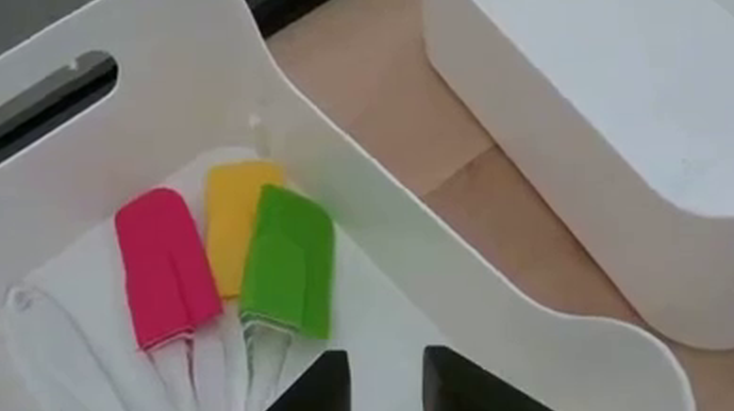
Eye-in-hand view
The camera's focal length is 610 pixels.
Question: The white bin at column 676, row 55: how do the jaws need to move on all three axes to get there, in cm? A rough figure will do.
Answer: 14 cm to the right / 5 cm up / 17 cm forward

